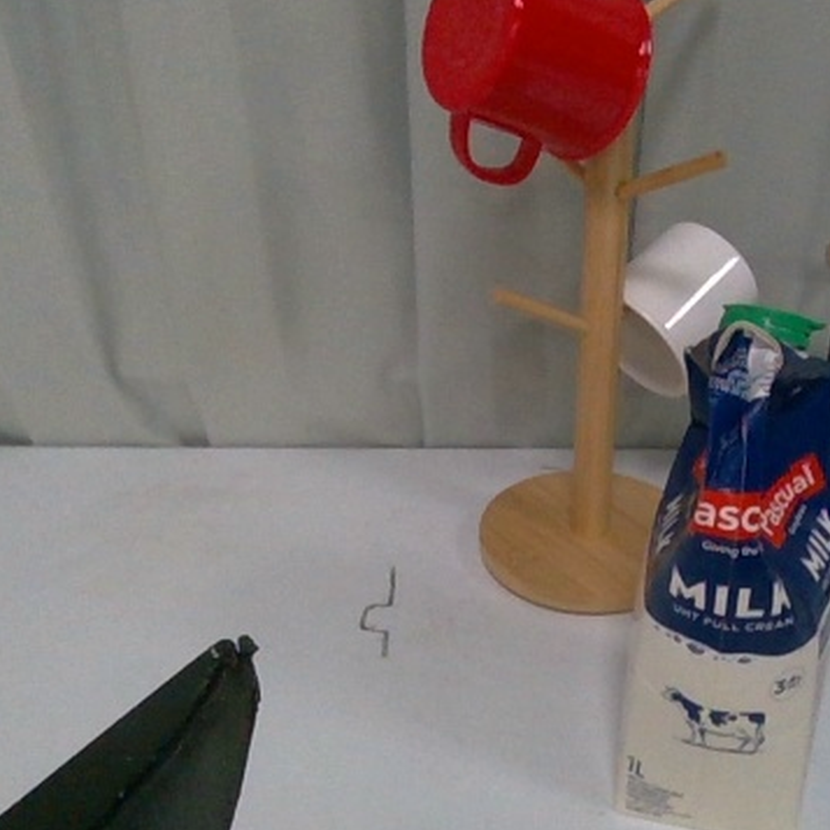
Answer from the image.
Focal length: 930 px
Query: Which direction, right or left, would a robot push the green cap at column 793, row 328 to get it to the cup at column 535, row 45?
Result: left
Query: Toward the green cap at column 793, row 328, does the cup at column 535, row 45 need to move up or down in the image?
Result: down
